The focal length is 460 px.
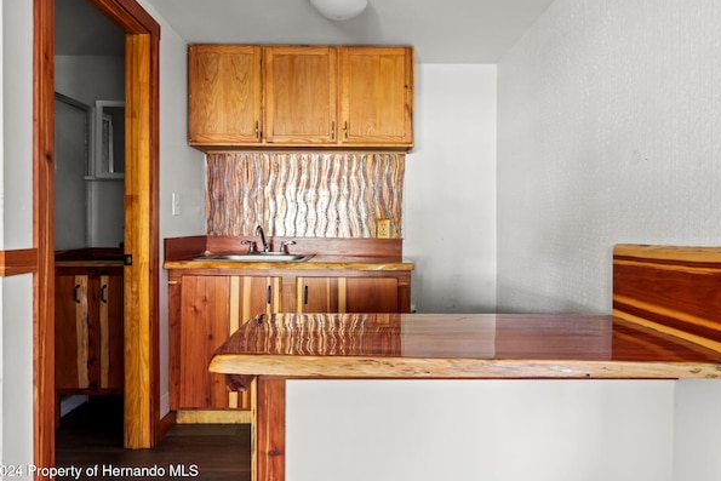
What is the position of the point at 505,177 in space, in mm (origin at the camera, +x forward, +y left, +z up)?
(3130, -987, 428)

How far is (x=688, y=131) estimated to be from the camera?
1317mm

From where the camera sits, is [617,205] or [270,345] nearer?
[270,345]

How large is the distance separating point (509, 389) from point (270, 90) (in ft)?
8.01

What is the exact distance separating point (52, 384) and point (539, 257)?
2.29m

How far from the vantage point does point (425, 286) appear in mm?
3387

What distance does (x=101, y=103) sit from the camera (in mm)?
3311

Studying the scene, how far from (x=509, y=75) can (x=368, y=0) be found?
3.79ft

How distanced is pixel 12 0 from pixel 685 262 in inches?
84.5

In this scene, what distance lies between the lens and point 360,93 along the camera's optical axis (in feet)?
9.72

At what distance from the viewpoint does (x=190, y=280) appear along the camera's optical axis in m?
2.71

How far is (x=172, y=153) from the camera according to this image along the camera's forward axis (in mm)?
2780

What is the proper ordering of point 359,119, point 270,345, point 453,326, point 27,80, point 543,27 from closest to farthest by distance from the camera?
point 270,345 → point 453,326 → point 27,80 → point 543,27 → point 359,119

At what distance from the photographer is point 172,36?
9.09 ft

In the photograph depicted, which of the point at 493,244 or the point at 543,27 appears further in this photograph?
the point at 493,244

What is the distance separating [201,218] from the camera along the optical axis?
3.27 meters

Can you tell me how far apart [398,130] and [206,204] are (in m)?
1.46

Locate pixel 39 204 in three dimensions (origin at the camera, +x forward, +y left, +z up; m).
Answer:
(1.62, 1.11, 0.13)

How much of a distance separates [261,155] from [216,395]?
1632 millimetres

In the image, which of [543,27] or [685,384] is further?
[543,27]

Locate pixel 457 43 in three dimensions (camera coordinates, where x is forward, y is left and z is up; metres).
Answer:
(2.97, -0.63, 1.27)

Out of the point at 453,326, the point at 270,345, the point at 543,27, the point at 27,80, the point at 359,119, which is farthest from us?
the point at 359,119

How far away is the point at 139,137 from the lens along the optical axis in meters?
2.47
